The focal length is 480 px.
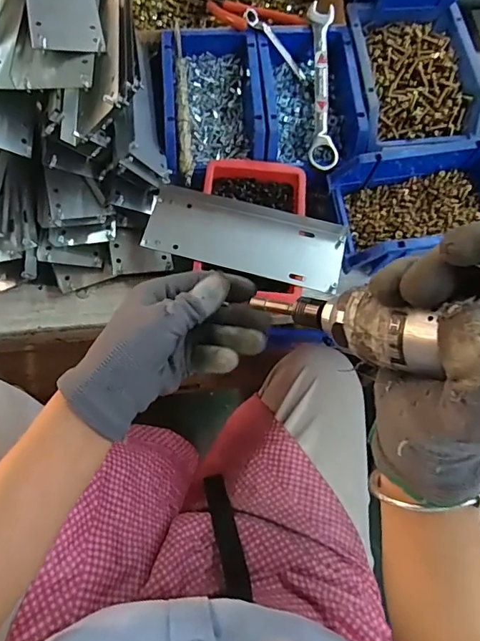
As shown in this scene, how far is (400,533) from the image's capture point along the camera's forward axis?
30.4 centimetres

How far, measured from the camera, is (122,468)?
52.6cm

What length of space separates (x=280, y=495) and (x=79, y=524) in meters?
0.225

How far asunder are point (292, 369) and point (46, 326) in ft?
1.102

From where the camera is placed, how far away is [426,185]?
1.610 ft

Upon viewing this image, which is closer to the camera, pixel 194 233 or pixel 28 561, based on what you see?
pixel 28 561

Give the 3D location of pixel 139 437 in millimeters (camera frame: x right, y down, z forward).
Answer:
(-124, 140, 578)

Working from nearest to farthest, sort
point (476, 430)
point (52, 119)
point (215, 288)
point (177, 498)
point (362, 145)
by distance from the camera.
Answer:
point (476, 430), point (215, 288), point (52, 119), point (362, 145), point (177, 498)

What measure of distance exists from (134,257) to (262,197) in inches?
5.60

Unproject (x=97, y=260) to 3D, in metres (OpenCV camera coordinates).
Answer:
(-0.143, -0.061, 0.463)

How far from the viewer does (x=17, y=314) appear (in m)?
0.445

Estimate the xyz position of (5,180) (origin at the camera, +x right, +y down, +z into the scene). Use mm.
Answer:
(-219, -131, 417)

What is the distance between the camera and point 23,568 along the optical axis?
0.308m

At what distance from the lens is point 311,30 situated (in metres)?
0.507

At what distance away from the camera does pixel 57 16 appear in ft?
1.284

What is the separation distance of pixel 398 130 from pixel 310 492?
0.406 meters

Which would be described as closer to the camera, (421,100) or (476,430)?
(476,430)

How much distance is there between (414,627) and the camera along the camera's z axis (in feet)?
1.032

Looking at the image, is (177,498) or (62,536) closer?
(62,536)

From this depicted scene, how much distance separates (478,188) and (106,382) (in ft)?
1.340

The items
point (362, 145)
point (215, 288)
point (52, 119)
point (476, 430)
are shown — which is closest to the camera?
point (476, 430)

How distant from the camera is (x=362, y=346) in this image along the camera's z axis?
25.1 centimetres

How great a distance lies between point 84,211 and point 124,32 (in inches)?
6.41
